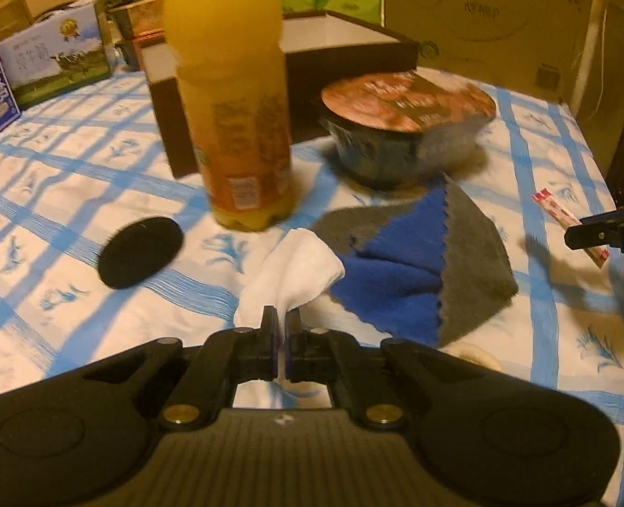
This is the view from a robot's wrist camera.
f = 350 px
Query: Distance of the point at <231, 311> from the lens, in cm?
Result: ~25.6 centimeters
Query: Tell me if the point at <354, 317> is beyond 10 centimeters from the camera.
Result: yes
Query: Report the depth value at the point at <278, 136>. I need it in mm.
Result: ~265 millimeters
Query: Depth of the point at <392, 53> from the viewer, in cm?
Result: ~37.3 centimeters
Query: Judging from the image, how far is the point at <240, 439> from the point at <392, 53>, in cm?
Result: ~43.9 centimeters
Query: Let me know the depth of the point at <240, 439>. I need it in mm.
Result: ~55 millimeters
